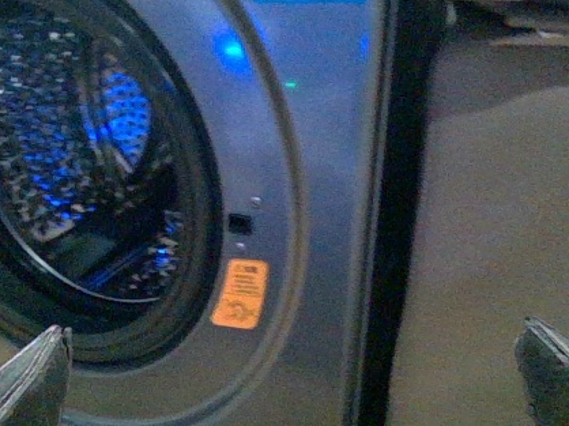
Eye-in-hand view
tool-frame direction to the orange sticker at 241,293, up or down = Down.
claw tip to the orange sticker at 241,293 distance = 308 mm.
